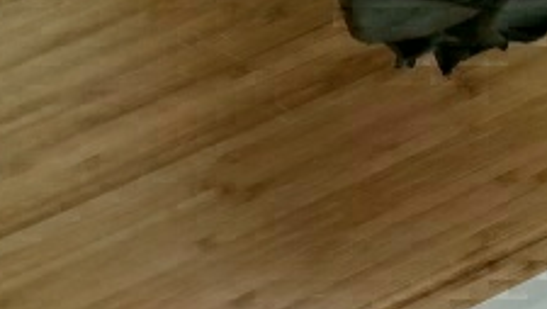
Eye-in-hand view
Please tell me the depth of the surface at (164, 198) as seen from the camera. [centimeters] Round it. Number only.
40
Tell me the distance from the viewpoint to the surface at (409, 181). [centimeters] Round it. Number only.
39
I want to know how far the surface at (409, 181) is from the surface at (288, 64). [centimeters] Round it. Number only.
9
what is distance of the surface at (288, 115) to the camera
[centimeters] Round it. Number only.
41
